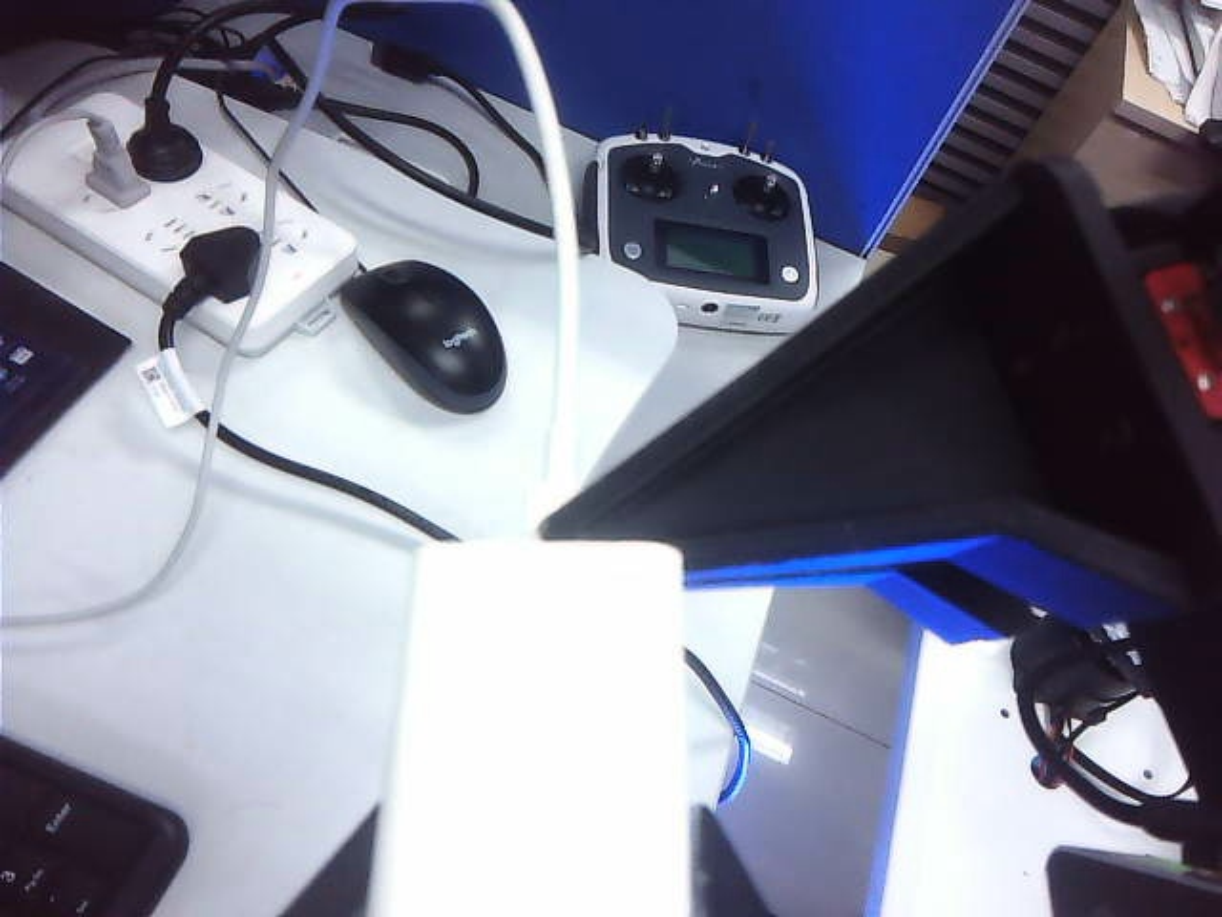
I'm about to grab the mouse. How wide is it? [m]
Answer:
0.061
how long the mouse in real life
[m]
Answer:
0.101
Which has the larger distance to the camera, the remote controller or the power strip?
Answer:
remote controller
